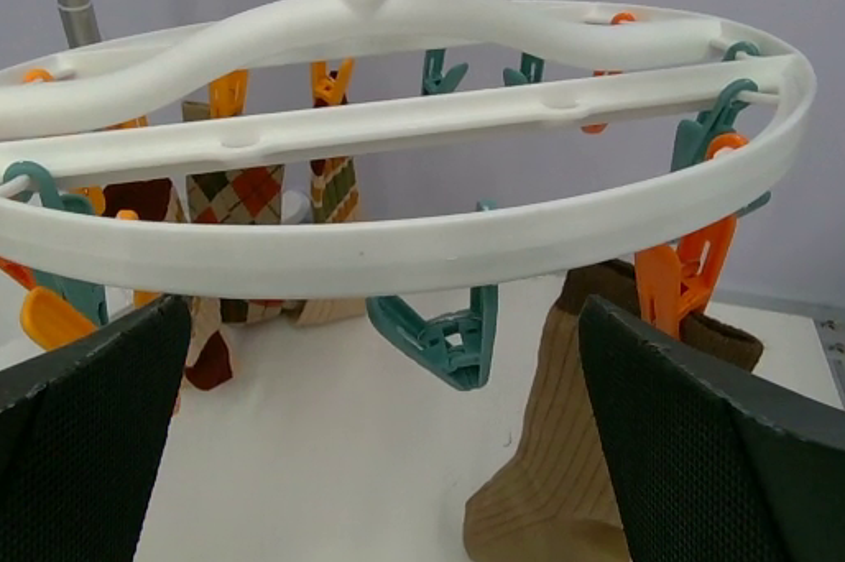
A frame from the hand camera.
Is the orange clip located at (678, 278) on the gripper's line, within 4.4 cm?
No.
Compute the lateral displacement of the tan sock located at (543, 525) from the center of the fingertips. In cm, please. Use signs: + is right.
8.0
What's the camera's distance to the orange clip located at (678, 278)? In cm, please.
19.5
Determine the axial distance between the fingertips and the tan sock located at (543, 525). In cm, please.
1.5
